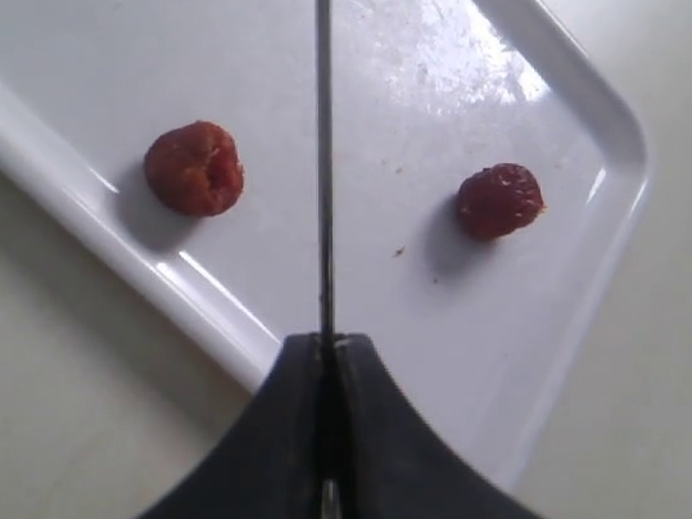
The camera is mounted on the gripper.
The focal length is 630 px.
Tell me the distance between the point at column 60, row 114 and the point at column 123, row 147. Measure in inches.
0.7 in

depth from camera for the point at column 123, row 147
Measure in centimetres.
16.8 cm

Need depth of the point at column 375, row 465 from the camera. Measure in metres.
0.076 m

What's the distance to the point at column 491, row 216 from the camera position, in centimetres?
20.9 cm

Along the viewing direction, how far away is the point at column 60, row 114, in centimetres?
16.2 cm

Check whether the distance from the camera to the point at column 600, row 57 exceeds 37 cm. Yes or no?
No

